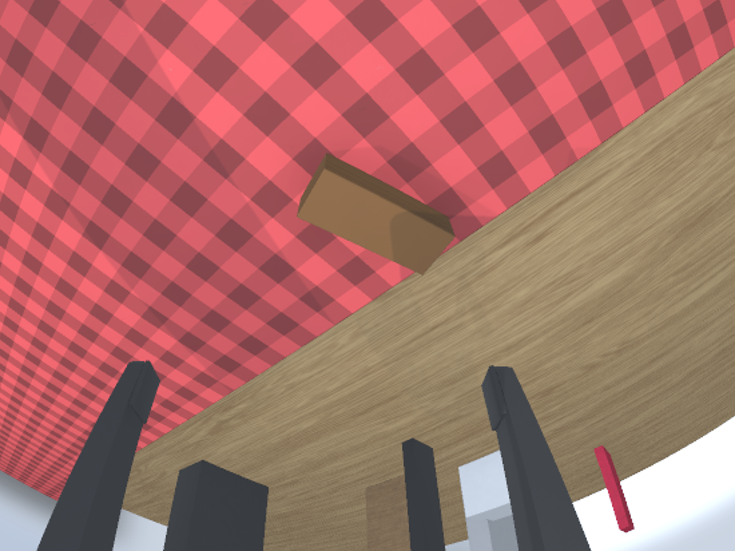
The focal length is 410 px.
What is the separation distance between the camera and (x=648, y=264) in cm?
139.9

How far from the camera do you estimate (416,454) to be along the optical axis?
205.1 cm

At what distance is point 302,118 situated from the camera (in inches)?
7.72

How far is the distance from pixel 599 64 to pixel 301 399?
1859mm

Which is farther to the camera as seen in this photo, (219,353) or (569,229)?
(569,229)

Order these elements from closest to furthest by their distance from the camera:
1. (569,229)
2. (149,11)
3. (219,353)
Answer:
(149,11)
(219,353)
(569,229)

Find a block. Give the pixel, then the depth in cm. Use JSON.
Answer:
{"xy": [374, 215], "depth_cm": 21.0}

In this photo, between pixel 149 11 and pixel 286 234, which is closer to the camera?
pixel 149 11

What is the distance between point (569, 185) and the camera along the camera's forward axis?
1.182m

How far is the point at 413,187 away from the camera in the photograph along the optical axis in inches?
8.81

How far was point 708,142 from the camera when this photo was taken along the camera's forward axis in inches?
41.56

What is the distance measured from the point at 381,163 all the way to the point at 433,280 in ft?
4.003

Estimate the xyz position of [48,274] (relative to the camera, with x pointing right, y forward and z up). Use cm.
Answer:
(-24.4, 25.1, 0.1)

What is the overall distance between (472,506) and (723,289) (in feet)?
6.094

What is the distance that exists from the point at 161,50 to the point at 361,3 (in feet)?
0.329

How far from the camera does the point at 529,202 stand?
1.222 metres

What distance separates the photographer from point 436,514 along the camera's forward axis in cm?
186.7

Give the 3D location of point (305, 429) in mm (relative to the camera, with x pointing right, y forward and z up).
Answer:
(-322, 2037, -804)
